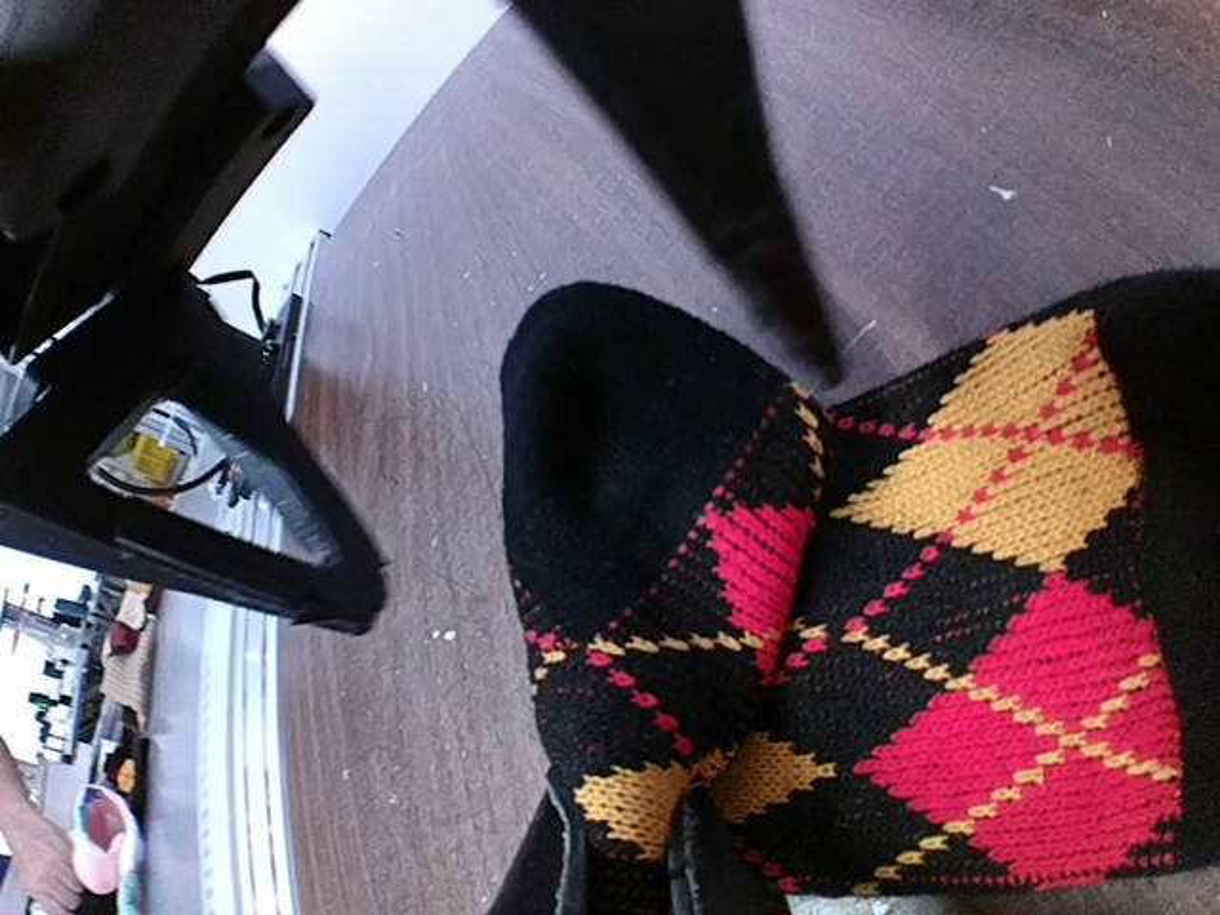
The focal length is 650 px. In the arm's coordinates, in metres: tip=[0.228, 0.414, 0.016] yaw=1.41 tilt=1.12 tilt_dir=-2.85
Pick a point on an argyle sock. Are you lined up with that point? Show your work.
Argyle sock: pixel (984, 710)
Going straight down, the gripper lands at: (671, 798)
Offset right in the picture ≈ 0.054 m
Offset up in the picture ≈ 0.007 m
Picture right, in the arm's axes = (cos(yaw), sin(yaw)) = (cos(1.41), sin(1.41)) = (0.160, 0.987)
Picture up, in the arm's axes = (-sin(yaw), cos(yaw)) = (-0.987, 0.160)
Move = offset right × picture right + offset up × picture up = 0.054 × (0.160, 0.987) + 0.007 × (-0.987, 0.160) = (0.002, 0.054) m
Target = tip + move = (0.228, 0.414) + (0.002, 0.054) = (0.230, 0.468) m
Distance to move = √(0.002² + 0.054²) = 0.054 m
Lined up (within 0.02 m)? 0.054 ≥ 0.02, so no
